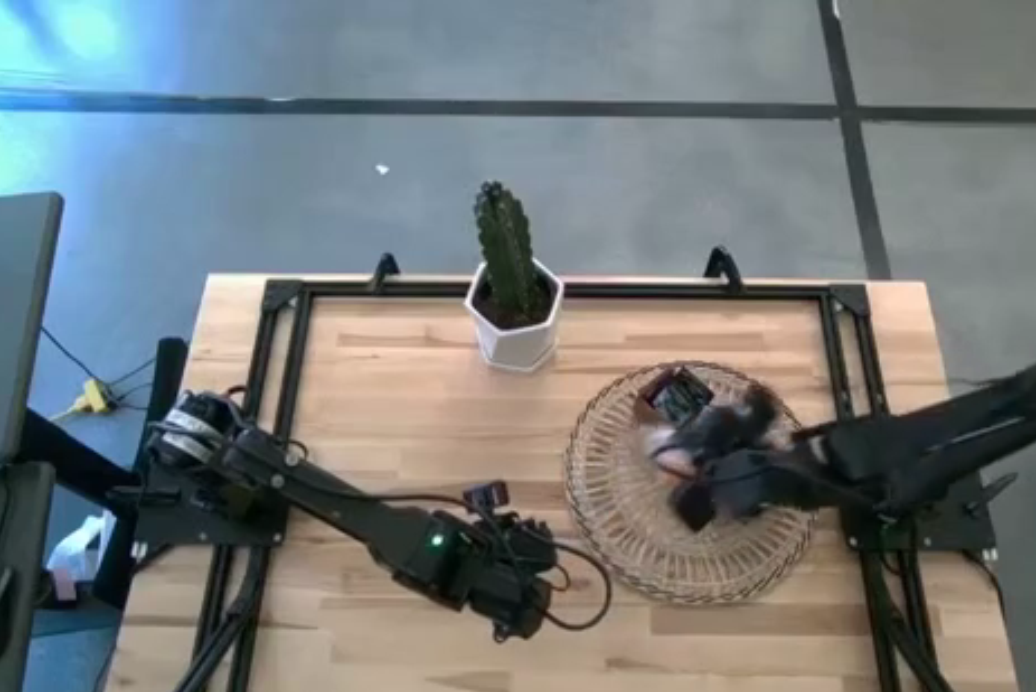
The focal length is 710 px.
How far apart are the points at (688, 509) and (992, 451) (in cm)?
34.7
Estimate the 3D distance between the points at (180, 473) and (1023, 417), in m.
0.784
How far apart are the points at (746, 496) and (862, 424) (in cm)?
14.0
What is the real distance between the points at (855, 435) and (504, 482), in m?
0.390
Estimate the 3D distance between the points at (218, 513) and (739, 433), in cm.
65.4
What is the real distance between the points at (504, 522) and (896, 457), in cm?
43.4
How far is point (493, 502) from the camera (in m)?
0.837
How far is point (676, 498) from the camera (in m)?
0.803
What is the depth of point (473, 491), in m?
0.849
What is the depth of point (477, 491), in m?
0.847
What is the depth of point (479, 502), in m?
0.845
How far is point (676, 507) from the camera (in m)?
0.796
